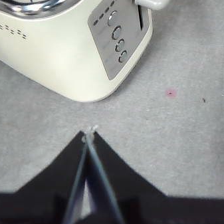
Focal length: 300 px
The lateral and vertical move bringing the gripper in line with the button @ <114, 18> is 2cm right and 3cm up.
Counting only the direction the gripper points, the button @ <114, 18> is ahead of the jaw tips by 15cm.
